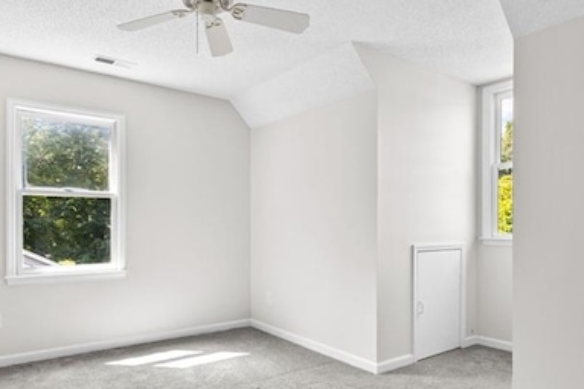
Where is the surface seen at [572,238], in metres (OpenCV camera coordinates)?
(1.38, 0.23, 2.34)

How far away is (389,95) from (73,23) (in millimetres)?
2295

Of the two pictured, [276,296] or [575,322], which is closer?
[575,322]

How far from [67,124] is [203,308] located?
6.98 feet

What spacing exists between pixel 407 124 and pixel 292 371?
2.15m

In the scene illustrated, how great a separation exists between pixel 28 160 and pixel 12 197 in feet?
1.11

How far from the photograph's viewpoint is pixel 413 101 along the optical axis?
3.77 m

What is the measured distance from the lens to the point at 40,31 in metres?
2.93

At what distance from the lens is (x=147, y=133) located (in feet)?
13.4

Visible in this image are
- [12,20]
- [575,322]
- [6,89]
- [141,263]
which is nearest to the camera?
[575,322]

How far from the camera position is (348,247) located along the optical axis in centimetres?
367

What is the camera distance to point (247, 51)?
342 centimetres

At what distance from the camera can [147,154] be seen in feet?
13.3

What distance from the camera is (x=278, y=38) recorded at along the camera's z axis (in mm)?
3236

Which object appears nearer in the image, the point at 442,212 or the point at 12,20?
the point at 12,20

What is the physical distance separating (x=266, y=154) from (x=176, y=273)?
4.95ft

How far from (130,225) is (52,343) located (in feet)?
3.88

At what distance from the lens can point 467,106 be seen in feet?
13.9

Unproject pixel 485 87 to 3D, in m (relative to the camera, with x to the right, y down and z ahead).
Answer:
(1.74, -0.95, 4.31)

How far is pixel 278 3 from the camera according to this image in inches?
105

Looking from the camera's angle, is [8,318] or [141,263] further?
[141,263]

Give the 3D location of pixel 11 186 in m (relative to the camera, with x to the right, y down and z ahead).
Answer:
(-2.20, -0.06, 3.31)

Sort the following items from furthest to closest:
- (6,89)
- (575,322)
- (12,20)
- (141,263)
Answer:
1. (141,263)
2. (6,89)
3. (12,20)
4. (575,322)
